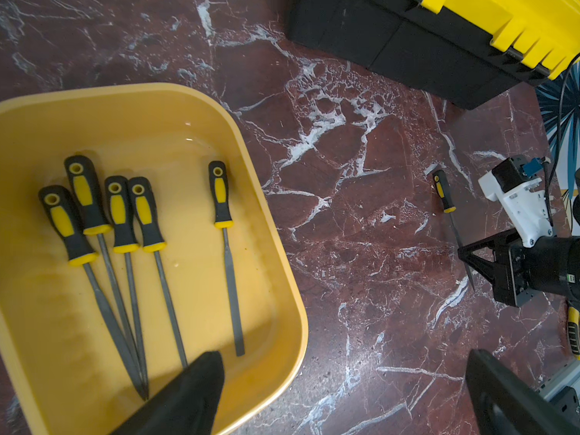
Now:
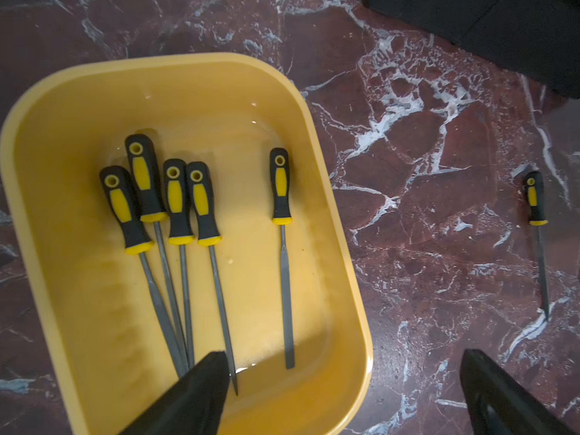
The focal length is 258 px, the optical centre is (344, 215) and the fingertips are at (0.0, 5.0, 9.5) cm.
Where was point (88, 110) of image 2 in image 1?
[26, 136]
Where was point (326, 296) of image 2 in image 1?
[270, 288]
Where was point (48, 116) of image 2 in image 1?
out of view
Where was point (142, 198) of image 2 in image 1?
[84, 213]
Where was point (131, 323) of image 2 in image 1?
[79, 331]
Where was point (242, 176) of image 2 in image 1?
[183, 187]
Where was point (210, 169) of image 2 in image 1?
[151, 182]
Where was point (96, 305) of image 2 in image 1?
[42, 311]
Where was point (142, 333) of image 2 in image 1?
[90, 339]
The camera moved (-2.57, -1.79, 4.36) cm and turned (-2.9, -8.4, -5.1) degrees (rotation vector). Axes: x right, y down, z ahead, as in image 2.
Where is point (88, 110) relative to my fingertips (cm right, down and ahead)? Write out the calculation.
Same point in image 1: (26, 136)
Lens distortion: small
Without the rotation = (26, 136) rotated by (2.9, 8.4, 5.1) degrees = (110, 111)
Disparity in x = 110 − 88 = 22 px
Pixels from centre = 110 − 344 = -234 px
Depth = (focal length × move right − pixels from centre × move ahead) / disparity = (258 × (-2.57) − (-234) × 4.36) / 22 = (-663.06 − (-1020.24)) / 22 = 357.18 / 22 = 16.2 cm
Right of the camera ≈ -16.1 cm
Down from the camera ≈ -6.2 cm
From the fingertips = (right, down, depth) − fingertips = (-16.1, -6.2, 16.2) − (0.0, 5.0, 9.5) = (-16.1, -11.2, 6.7) cm
Would the fingertips close on that exact spot? no
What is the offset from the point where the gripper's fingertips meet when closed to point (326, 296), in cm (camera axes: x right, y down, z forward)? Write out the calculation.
Same point in image 1: (270, 288)
Lens distortion: small
Without the rotation = (270, 288) rotated by (2.9, 8.4, 5.1) degrees = (305, 267)
Disparity in y = 267 − 296 = -29 px
Pixels from centre = 267 − 215 = 52 px
Depth = (focal length × move down − pixels from centre × move ahead) / disparity = (258 × (-1.79) − 52 × 4.36) / (-29) = (-461.82 − 226.72) / (-29) = -688.54 / (-29) = 23.7 cm
Right of the camera ≈ -1.6 cm
Down from the camera ≈ 7.0 cm
From the fingertips = (right, down, depth) − fingertips = (-1.6, 7.0, 23.7) − (0.0, 5.0, 9.5) = (-1.6, 2.0, 14.2) cm
Would the fingertips close on that exact spot? no
